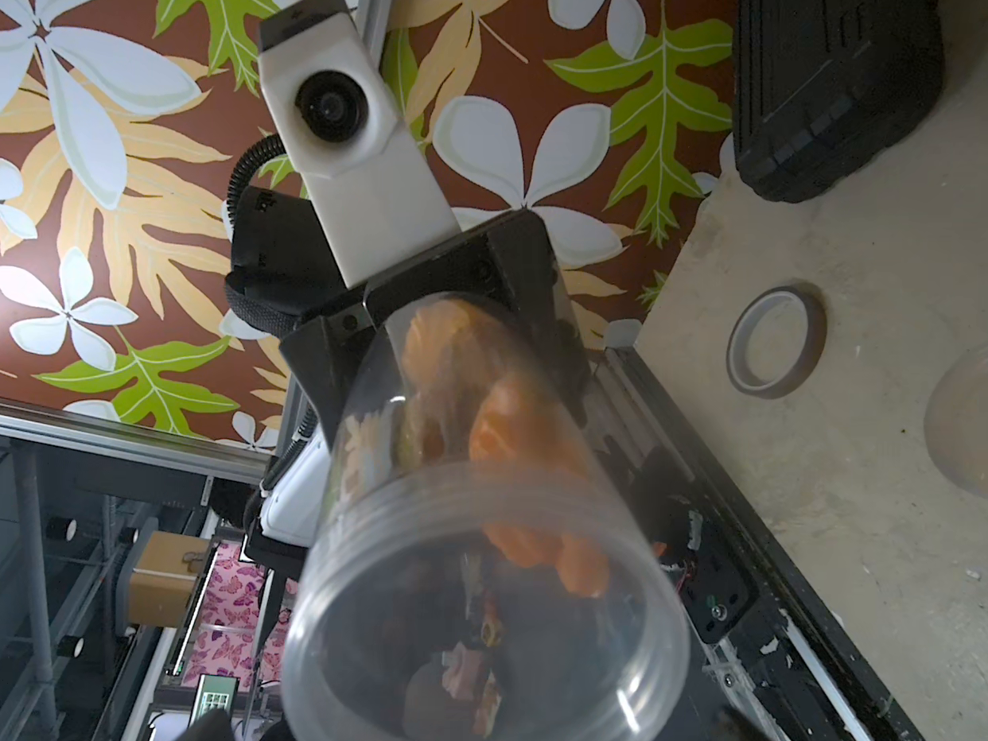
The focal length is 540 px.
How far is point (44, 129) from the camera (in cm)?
54.2
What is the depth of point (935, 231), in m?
0.367
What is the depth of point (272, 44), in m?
0.159
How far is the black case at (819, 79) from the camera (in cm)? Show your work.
Physical size ~ 15.7 cm
Endpoints: (737, 79), (942, 79)
Size in pixels = 942 - 737 = 205 px
Depth = focal length * physical size / size in pixels = 540 * 15.7 / 205 = 41.4 cm
